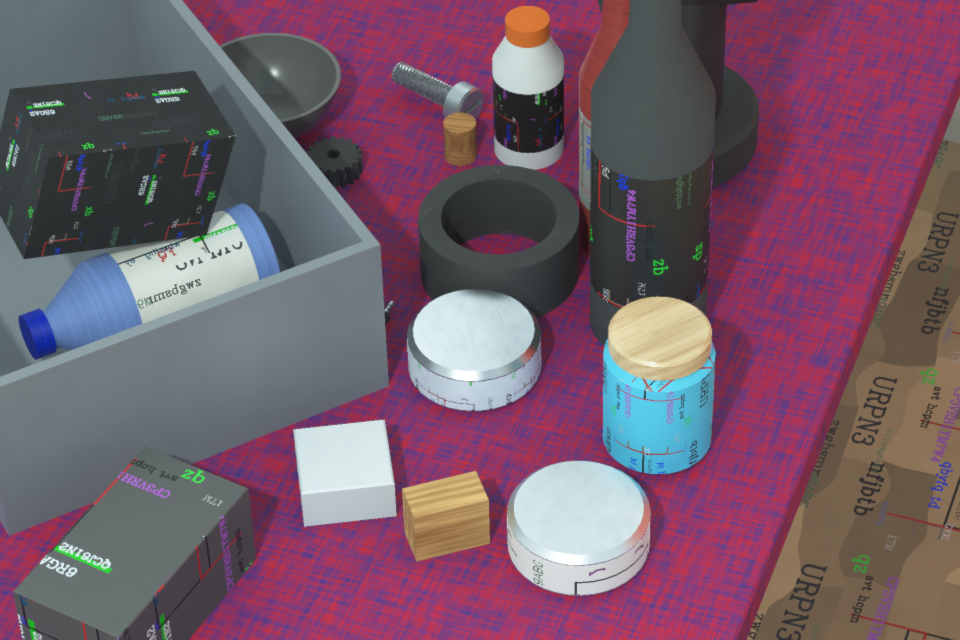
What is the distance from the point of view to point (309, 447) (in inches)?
67.73

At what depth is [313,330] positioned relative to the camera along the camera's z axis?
1737 mm

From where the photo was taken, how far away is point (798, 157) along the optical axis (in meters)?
1.962

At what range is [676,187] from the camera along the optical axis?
172.0cm

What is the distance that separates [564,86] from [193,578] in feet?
1.830

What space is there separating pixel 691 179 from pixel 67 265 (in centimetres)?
44.2

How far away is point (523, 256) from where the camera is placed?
1819 millimetres

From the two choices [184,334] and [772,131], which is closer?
[184,334]

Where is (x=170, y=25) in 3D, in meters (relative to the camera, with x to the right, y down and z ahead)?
(-0.211, -0.201, 1.929)

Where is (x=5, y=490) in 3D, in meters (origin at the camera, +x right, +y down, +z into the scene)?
(-0.284, 0.102, 1.689)

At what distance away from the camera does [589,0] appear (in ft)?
6.898

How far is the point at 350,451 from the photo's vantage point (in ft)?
5.634

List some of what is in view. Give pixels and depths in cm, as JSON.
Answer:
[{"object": "cylinder", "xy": [460, 139], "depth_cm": 194.7}, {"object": "block", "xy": [446, 516], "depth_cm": 167.2}]

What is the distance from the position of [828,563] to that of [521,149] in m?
1.006

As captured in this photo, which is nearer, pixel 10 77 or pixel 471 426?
pixel 471 426

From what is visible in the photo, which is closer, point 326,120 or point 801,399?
point 801,399

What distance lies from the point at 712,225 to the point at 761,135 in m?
0.104

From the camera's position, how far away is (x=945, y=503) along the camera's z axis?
9.467ft
